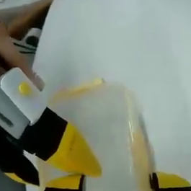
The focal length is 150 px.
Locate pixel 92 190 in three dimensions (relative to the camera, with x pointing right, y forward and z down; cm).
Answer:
(-0.8, 18.3, 13.1)

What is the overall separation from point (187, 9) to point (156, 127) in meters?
0.240

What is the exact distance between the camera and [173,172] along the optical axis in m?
0.151

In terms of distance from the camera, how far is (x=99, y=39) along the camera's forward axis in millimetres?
285

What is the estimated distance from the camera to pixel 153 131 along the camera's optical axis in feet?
0.597

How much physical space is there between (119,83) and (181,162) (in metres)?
0.144

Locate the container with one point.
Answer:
(107,126)

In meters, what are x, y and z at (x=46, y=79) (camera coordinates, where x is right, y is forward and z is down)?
(-0.104, 0.311, -0.034)

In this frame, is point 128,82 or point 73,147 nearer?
point 73,147

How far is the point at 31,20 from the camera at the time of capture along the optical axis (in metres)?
0.641

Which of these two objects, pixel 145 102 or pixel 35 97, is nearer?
pixel 35 97

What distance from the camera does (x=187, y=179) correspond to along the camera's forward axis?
140 mm

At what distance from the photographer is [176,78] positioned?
7.58 inches

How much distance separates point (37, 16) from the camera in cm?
64.9

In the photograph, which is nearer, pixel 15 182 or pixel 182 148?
pixel 182 148

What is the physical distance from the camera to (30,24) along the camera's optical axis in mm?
647

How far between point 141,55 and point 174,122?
0.383ft

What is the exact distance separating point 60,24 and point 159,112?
0.339 metres

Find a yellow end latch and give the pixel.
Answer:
(78, 89)
